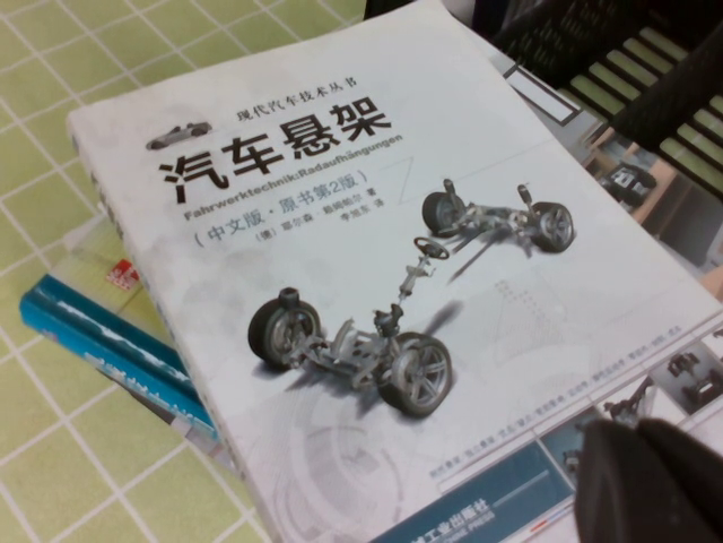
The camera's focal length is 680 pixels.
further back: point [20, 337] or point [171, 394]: point [20, 337]
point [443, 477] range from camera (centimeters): 22.3
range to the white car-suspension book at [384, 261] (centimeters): 26.9
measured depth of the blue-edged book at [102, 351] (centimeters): 29.5
